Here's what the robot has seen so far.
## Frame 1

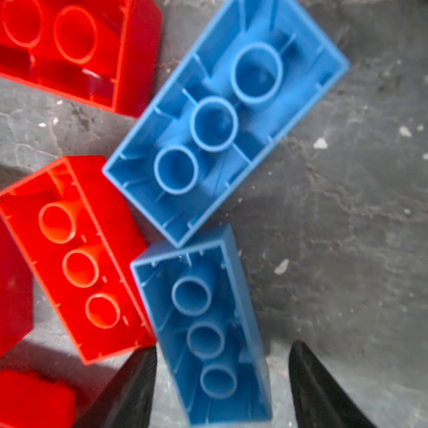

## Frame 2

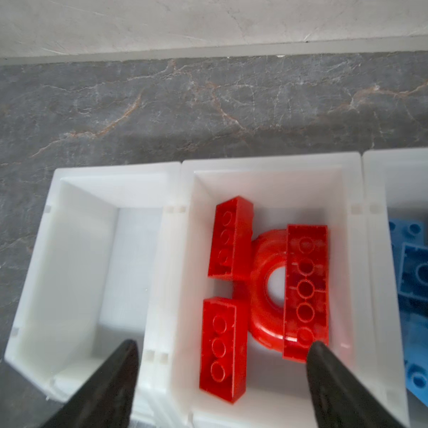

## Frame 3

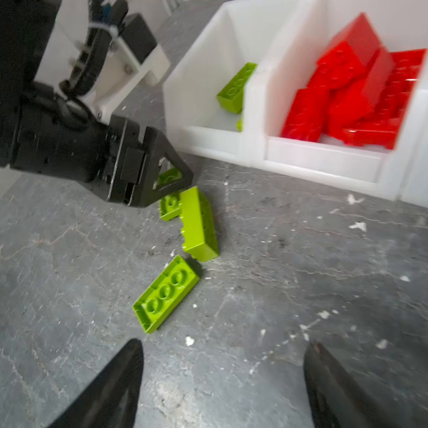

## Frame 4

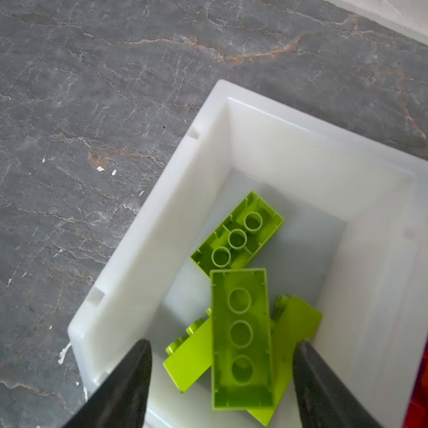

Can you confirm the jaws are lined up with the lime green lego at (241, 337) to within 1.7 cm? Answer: No.
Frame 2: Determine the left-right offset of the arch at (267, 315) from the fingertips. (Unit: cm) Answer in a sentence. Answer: The horizontal offset in the image from the tool tip to the arch at (267, 315) is 3.6 cm to the right.
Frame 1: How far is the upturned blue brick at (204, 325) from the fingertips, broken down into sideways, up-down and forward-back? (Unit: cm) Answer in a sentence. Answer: Relative to the gripper's fingertips, the upturned blue brick at (204, 325) is positioned 0.6 cm to the left, 1.9 cm up and 0.5 cm back.
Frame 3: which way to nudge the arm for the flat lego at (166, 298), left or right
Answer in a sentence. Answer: To reach the flat lego at (166, 298), the hand has to go left.
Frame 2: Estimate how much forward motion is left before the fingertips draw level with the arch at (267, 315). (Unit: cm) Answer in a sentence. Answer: Along the gripper's pointing direction, the arch at (267, 315) lies ahead of the fingertips by 7.6 cm.
